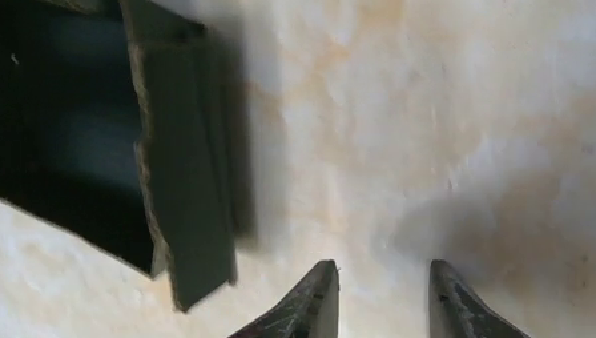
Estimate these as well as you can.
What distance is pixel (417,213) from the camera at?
Approximately 14.8 centimeters

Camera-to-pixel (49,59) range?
Approximately 25.8 centimeters

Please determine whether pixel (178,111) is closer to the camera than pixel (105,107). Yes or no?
Yes

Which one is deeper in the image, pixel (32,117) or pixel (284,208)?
Pixel (32,117)

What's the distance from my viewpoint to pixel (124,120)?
Approximately 23.3 centimeters

